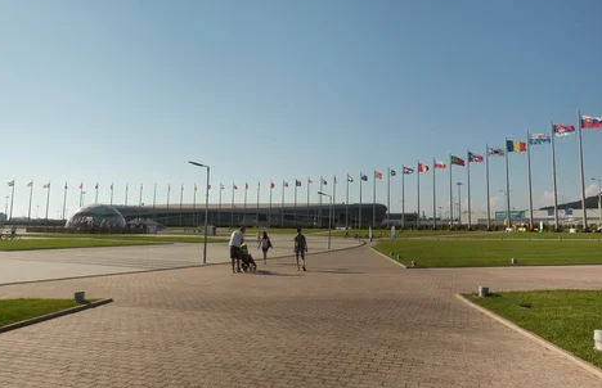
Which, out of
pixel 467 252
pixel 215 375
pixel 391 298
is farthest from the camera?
pixel 467 252

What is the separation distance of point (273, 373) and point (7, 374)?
3.51 metres

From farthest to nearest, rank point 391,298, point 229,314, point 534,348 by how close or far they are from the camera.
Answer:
point 391,298 > point 229,314 > point 534,348

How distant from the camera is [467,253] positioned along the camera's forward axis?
27778 mm

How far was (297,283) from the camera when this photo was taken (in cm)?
1486

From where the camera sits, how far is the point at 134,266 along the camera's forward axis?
66.6 ft

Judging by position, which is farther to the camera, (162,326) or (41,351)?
(162,326)

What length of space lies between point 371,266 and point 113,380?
55.9ft

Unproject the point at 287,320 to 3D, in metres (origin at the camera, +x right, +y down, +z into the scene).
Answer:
(-0.27, 2.75, 8.67)

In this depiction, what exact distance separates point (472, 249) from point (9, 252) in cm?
3392

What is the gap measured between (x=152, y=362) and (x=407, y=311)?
601 cm

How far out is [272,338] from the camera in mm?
7177

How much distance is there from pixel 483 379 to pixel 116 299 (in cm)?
969

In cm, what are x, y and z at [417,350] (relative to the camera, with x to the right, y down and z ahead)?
(192, 258, 642)

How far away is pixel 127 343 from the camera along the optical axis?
23.1 feet

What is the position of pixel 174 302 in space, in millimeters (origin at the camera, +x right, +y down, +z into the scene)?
(-3325, 2906, 10909)

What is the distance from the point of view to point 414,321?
8482mm

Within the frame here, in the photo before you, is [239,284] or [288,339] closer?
[288,339]

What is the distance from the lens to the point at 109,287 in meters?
13.7

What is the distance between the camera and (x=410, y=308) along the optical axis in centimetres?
991

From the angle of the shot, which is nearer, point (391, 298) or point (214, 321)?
point (214, 321)

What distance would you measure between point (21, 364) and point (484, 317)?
8.63 metres

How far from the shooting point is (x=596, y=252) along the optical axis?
26.6 metres
